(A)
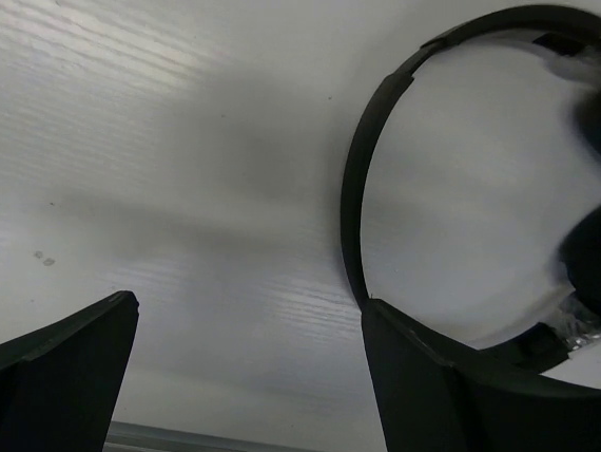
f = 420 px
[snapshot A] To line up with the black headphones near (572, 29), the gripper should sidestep right.
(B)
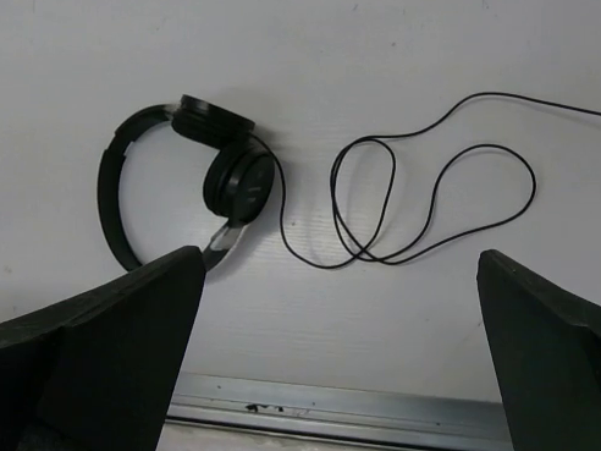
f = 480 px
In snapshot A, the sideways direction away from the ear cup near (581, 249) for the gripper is left.
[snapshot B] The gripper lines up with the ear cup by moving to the left.
